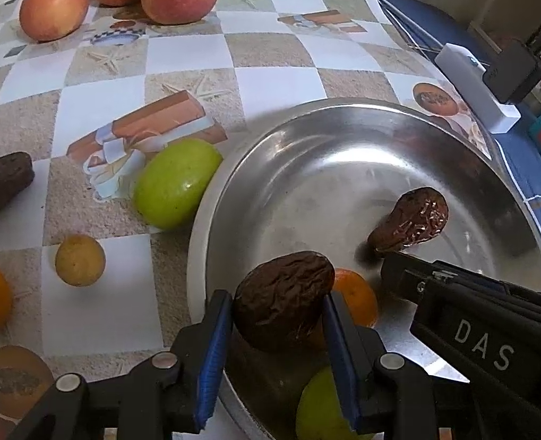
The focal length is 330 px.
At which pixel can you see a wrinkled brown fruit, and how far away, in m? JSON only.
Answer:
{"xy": [284, 302], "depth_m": 0.110}

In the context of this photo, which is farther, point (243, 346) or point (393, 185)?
point (393, 185)

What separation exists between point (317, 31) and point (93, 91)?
0.22 meters

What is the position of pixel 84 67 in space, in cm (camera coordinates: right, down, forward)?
(-14.8, -11.9, 20.6)

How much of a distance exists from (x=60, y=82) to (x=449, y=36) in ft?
1.60

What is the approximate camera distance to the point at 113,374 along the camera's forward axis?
0.13 metres

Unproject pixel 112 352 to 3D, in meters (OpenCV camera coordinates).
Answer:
(-0.076, 0.064, 0.136)

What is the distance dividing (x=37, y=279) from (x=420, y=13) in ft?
1.82

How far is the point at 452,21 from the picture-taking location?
0.42 meters

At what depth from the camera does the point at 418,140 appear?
210 millimetres

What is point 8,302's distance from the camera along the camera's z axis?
11.9cm

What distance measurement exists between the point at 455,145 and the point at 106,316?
9.70 inches

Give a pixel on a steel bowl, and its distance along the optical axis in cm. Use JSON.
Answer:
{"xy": [321, 110], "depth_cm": 18.6}

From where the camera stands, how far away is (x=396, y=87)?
250 millimetres

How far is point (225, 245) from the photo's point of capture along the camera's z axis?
150mm

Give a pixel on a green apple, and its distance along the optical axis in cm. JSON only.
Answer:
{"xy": [178, 182], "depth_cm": 14.6}

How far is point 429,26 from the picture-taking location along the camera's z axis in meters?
0.37

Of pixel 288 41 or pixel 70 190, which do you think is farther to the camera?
pixel 288 41

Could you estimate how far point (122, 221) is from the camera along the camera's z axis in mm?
167

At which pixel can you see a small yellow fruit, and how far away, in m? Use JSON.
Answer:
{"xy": [80, 260], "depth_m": 0.134}

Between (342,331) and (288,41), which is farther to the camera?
(288,41)
